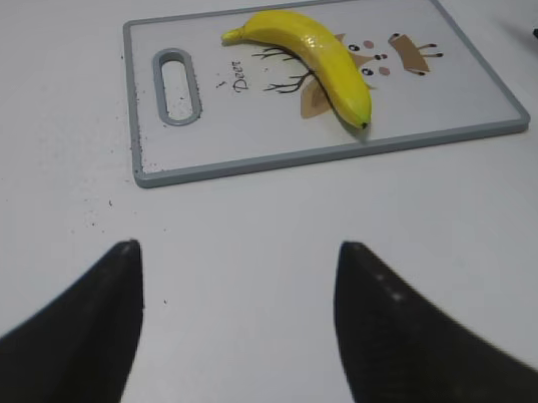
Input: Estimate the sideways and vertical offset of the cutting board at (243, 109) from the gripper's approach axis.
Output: 0.009 meters to the right / 0.056 meters down
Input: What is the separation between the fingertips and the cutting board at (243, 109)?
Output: Roughly 0.351 meters
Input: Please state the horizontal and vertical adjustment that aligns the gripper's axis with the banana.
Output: 0.058 meters to the right / 0.009 meters up
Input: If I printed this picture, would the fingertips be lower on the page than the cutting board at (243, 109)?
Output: Yes
